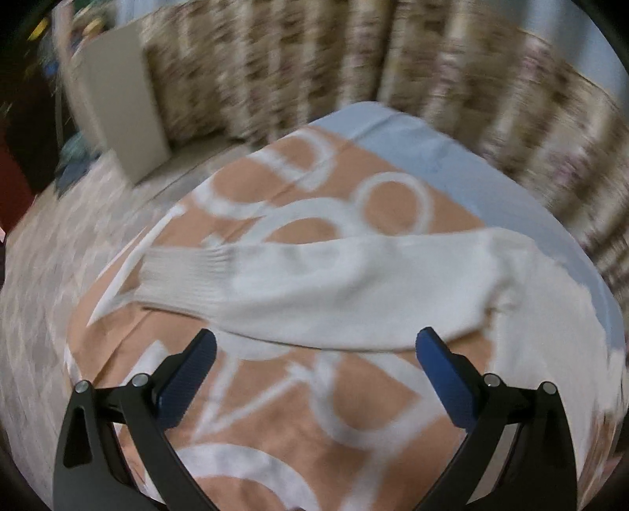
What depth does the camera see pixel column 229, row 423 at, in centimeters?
about 15 centimeters

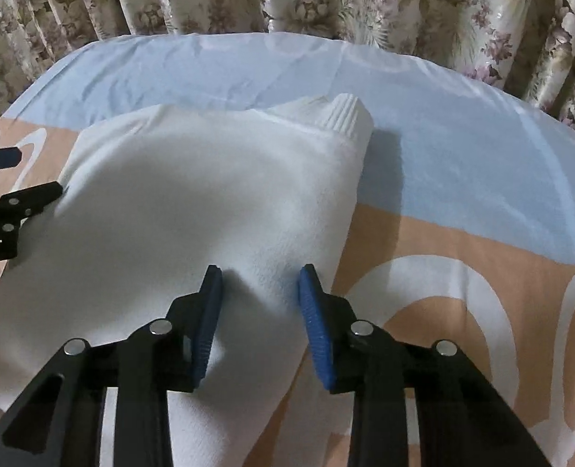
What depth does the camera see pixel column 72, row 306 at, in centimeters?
about 12 centimeters

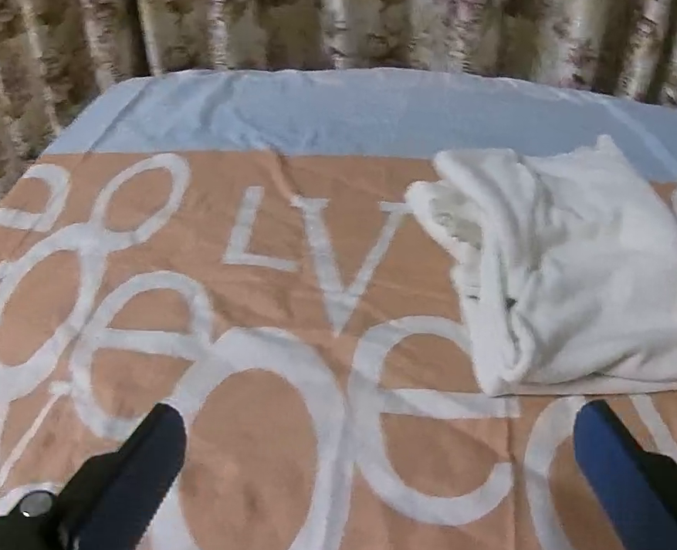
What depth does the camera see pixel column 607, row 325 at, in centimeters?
about 28 centimeters

